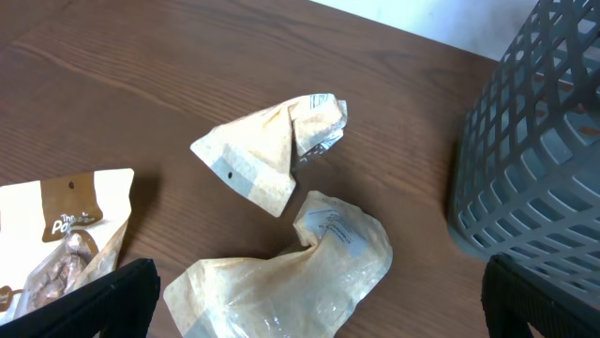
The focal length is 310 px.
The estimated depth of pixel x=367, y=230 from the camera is 313 millimetres.
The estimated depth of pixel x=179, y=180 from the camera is 361 millimetres.
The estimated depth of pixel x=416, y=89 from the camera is 490 millimetres.
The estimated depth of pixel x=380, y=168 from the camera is 402 millimetres.
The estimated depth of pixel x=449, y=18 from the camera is 530 millimetres.
